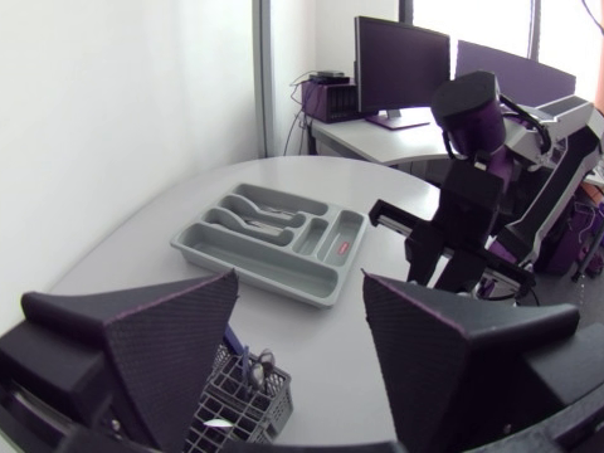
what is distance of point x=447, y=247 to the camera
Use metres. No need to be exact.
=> 0.21 metres
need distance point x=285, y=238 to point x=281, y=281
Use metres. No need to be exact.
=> 0.10 metres
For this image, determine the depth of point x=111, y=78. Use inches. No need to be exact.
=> 22 inches
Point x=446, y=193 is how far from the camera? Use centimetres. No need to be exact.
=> 18 centimetres
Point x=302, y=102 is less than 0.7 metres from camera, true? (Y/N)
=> N
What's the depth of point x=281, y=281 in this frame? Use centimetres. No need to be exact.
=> 54 centimetres
